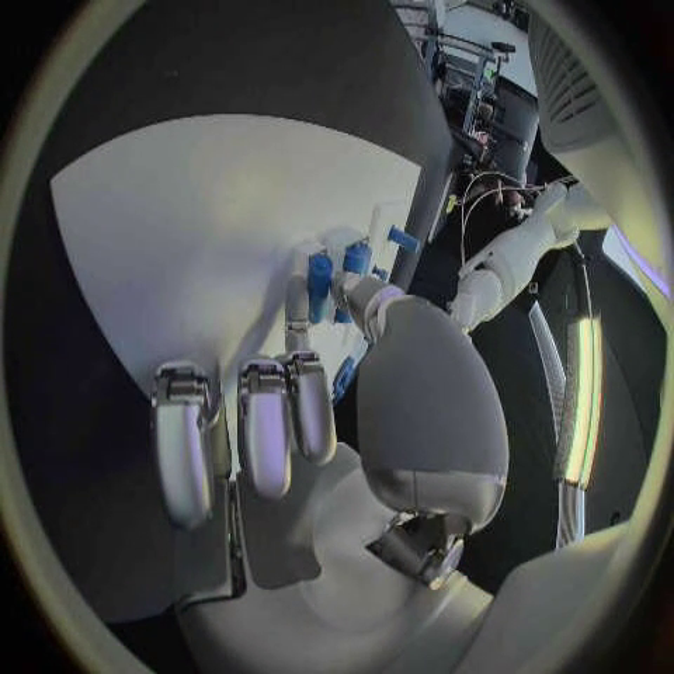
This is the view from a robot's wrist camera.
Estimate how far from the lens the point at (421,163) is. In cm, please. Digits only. 25.7
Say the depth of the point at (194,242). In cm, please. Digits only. 6.7
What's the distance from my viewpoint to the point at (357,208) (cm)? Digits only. 16.2
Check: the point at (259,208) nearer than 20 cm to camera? yes
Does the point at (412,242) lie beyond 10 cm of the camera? yes
